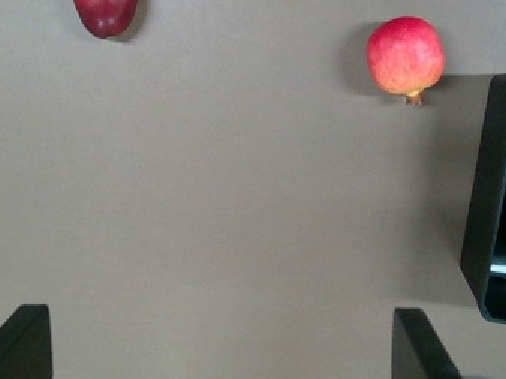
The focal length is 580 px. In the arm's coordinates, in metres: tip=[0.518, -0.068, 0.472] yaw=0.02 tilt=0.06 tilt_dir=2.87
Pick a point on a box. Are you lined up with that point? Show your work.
Box: pixel (497, 186)
Going straight down, the gripper lands at: (274, 144)
Error right in the image ≈ 0.213 m
Error up in the image ≈ -0.033 m
Image right, in the arm's axes = (cos(yaw), sin(yaw)) = (cos(0.02), sin(0.02)) = (1.000, 0.020)
Image up, in the arm's axes = (-sin(yaw), cos(yaw)) = (-0.020, 1.000)
Move = error right × image right + error up × image up = 0.213 × (1.000, 0.020) + (-0.033) × (-0.020, 1.000) = (0.214, -0.029) m
Goal = tip + move = (0.518, -0.068) + (0.214, -0.029) = (0.732, -0.097) m
Distance to move = √(0.214² + (-0.029)²) = 0.216 m
Lined up (within 0.02 m)? 0.216 ≥ 0.02, so no
